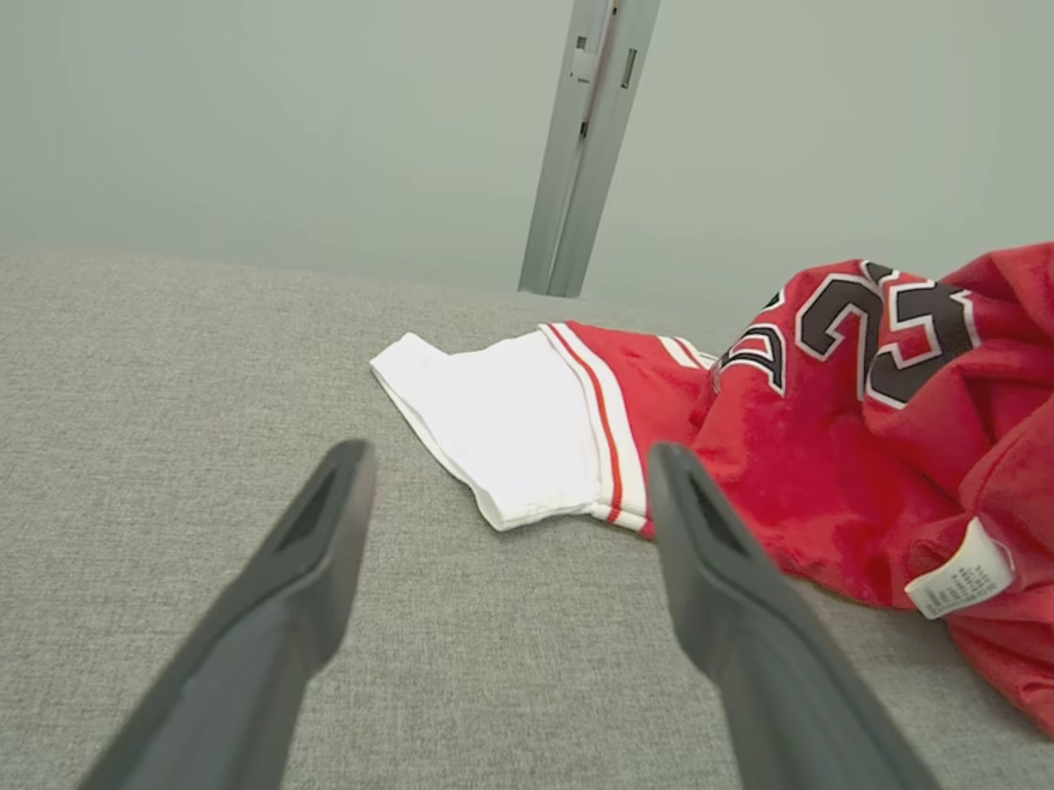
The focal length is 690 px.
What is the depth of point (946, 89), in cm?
70.6
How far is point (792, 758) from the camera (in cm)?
6.2
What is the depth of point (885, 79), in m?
0.696
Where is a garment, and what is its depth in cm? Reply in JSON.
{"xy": [912, 423], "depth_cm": 25.2}
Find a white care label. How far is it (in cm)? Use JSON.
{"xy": [974, 578], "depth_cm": 20.5}
